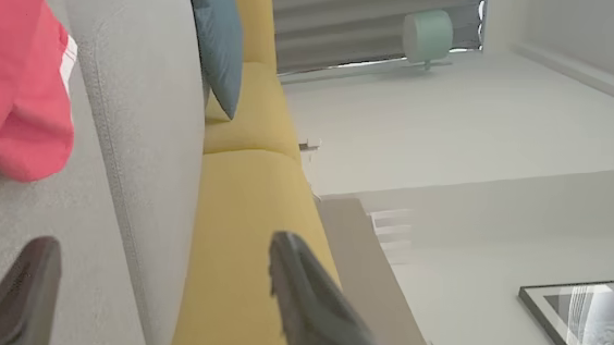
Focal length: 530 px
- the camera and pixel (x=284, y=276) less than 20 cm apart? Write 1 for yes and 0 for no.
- 1
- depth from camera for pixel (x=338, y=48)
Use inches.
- 153.6 in
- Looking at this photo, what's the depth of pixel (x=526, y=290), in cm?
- 199.4 cm
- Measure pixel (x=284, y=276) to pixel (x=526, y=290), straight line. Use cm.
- 206.5 cm
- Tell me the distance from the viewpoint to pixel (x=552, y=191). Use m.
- 2.259 m
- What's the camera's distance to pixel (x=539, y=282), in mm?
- 2079 mm
